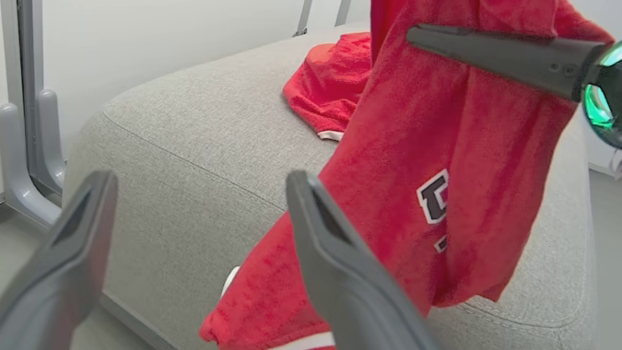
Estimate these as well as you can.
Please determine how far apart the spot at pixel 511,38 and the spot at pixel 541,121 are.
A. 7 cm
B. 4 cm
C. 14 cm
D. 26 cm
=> B. 4 cm
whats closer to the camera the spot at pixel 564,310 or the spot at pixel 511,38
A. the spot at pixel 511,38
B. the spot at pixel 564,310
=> A. the spot at pixel 511,38
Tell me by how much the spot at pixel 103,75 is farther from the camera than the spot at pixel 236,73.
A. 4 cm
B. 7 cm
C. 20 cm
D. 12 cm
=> C. 20 cm
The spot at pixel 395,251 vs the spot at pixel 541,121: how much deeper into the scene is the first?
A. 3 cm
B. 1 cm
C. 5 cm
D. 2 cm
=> C. 5 cm
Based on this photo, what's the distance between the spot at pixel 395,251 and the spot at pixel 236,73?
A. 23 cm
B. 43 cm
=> B. 43 cm
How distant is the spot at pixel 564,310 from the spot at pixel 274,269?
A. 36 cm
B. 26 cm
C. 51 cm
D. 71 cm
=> B. 26 cm
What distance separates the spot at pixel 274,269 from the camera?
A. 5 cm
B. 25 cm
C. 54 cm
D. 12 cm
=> B. 25 cm
